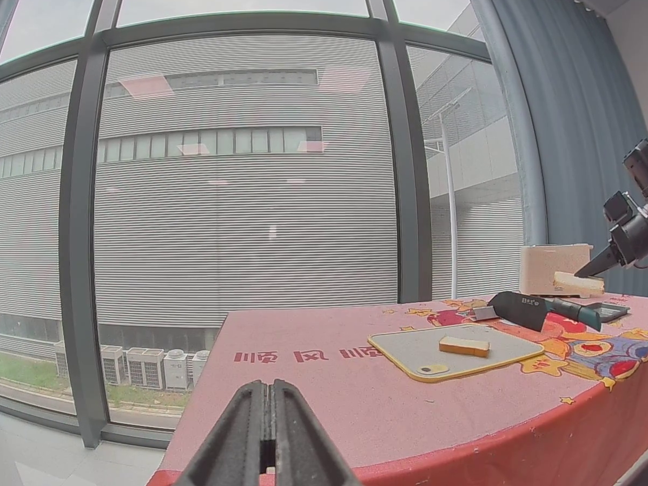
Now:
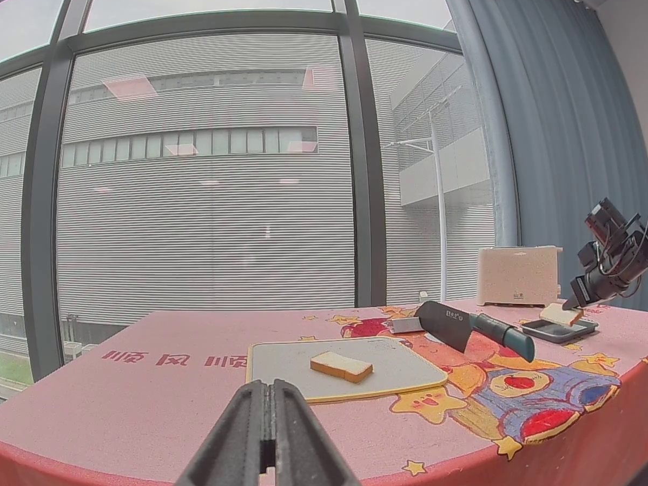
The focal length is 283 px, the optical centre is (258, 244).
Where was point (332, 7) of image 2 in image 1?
[366, 12]
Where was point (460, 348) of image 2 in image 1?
[536, 328]
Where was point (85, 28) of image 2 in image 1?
[118, 23]
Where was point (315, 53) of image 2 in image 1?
[355, 57]
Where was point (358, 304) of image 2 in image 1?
[405, 300]
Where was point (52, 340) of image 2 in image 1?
[91, 343]
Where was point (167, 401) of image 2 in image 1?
[349, 392]
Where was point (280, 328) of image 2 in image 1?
[373, 321]
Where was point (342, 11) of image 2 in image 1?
[380, 16]
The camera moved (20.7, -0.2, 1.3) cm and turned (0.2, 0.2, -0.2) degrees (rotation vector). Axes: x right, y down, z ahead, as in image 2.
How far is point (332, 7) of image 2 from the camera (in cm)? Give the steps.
Match in image 1: (366, 12)
Lens distortion: too large to triangulate
Depth ≈ 117.9 cm
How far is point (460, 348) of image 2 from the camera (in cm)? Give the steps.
Match in image 1: (536, 328)
Lens distortion: too large to triangulate
Depth ≈ 37.2 cm
